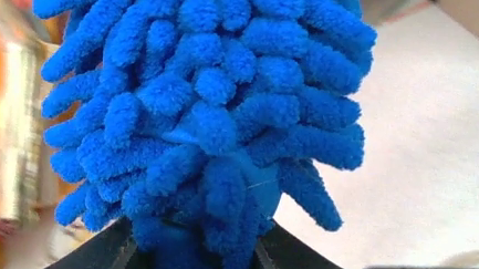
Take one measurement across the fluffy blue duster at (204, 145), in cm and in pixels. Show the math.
Real span ≈ 7.9 cm
Endpoints: (50, 145), (362, 145)
Apparent span = 362 − 50 = 312 px
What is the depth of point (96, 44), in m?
0.11
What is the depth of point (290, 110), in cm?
9.7
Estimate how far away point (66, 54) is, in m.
0.11
